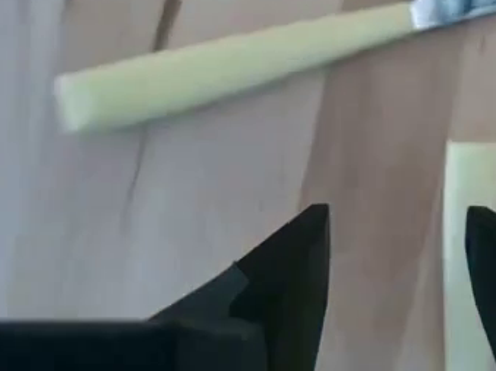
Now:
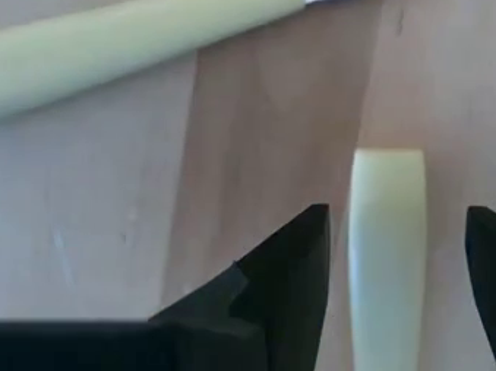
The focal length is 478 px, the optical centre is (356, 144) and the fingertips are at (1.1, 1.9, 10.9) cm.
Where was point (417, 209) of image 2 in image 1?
out of view
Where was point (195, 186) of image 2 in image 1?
[319, 175]
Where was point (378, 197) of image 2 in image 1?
[464, 184]
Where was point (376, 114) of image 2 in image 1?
[462, 116]
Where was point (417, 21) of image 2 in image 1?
[495, 45]
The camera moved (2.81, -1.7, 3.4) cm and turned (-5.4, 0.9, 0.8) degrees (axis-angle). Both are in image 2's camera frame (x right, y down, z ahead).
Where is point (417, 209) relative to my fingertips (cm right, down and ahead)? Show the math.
Match in image 1: out of view, so can't triangulate
Estimated depth ≈ 12.5 cm
Right of the camera = (x - centre x) × depth / focal length = (417 - 356) × 12.5 / 478 = 1.6 cm
Down from the camera = (y - centre y) × depth / focal length = (209 - 144) × 12.5 / 478 = 1.7 cm
From the fingertips = (right, down, depth) - fingertips = (1.6, 1.7, 12.5) - (1.1, 1.9, 10.9) = (0.5, -0.2, 1.6) cm
Between the fingers? no
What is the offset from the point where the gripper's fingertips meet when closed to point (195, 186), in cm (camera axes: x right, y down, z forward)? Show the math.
Match in image 1: (319, 175)
Lens distortion: small
Without the rotation = (319, 175) rotated by (5.4, -0.9, -0.8) degrees = (312, 130)
Shift in x = 312 - 195 = 117 px
Pixels from centre = 312 - 356 = -44 px
Depth = (focal length × move right - pixels from centre × move ahead) / shift = (478 × 2.81 - (-44) × 3.4) / 117 = (1343.18 - (-149.6)) / 117 = 1492.78 / 117 = 12.8 cm
Right of the camera = (x - centre x) × depth / focal length = (195 - 356) × 12.8 / 478 = -4.3 cm
Down from the camera = (y - centre y) × depth / focal length = (186 - 144) × 12.8 / 478 = 1.1 cm
From the fingertips = (right, down, depth) - fingertips = (-4.3, 1.1, 12.8) - (1.1, 1.9, 10.9) = (-5.4, -0.8, 1.9) cm
Between the fingers? no
